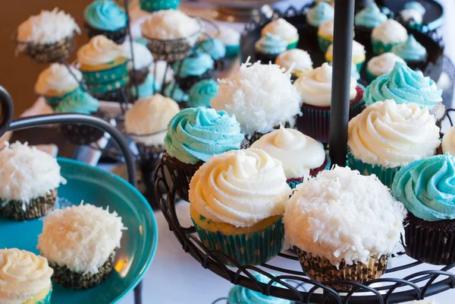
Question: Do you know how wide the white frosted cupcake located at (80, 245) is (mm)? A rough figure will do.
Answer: I'd estimate 70 millimeters.

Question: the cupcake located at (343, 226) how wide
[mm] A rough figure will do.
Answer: Something like 76 millimeters.

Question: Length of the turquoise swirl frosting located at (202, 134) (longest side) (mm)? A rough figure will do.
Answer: 56 millimeters end to end.

